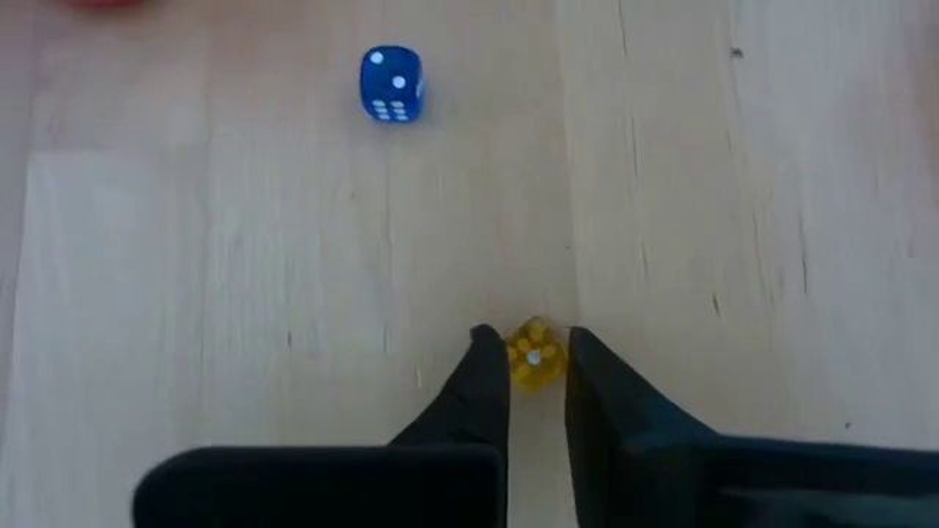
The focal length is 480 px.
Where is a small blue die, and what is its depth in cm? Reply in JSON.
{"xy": [392, 74], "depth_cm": 11.5}
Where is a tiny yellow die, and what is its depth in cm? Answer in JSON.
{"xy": [536, 346], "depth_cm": 9.6}
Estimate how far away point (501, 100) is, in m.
0.128
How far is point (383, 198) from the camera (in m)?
0.124
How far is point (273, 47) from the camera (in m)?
0.128
